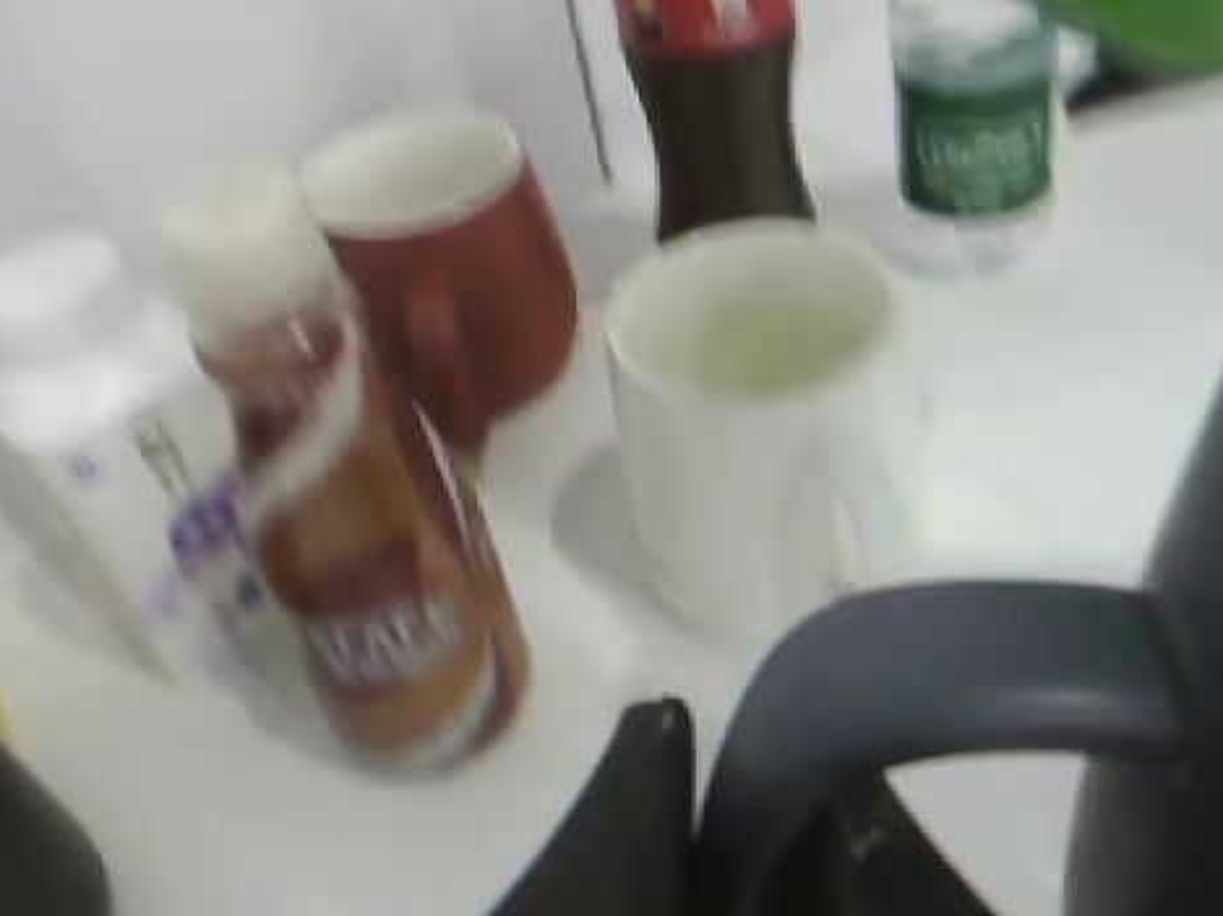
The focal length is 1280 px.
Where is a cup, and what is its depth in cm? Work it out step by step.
Pixel: (475, 348)
Edges: (391, 115), (518, 404)
Apparent span = √((518 − 391)² + (404 − 115)²) = 316 px
Real span ≈ 11.6 cm
Depth = focal length × real span ÷ apparent span = 1280 × 11.6 ÷ 316 = 47.0 cm
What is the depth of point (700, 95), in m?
0.429
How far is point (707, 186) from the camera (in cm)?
45.5
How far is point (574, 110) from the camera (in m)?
0.564
